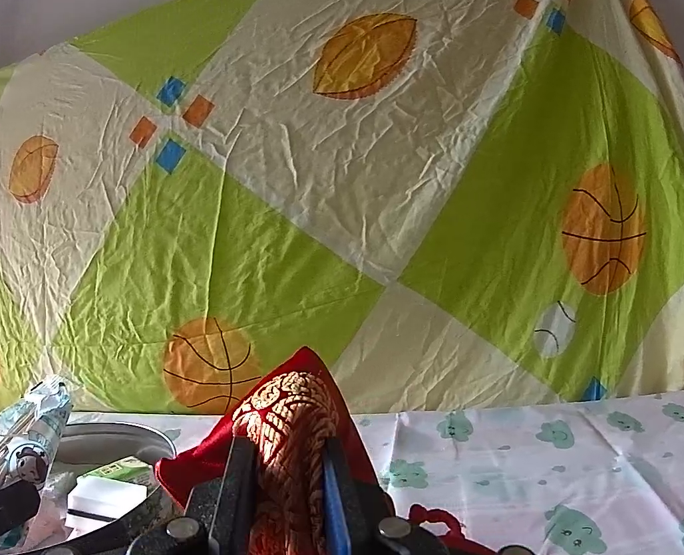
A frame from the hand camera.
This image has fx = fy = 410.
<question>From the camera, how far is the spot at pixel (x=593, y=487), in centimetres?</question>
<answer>About 26.5 centimetres.</answer>
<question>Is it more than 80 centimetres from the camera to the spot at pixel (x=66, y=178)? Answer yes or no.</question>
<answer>no</answer>
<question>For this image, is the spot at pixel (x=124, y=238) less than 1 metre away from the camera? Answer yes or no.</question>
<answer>yes</answer>
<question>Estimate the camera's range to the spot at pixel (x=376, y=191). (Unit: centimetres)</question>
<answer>Estimated at 47.2 centimetres.</answer>
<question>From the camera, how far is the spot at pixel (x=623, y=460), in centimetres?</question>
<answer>The depth is 29.5 centimetres.</answer>
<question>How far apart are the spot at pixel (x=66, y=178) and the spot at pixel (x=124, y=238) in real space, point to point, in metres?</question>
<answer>My estimate is 0.164 metres.</answer>
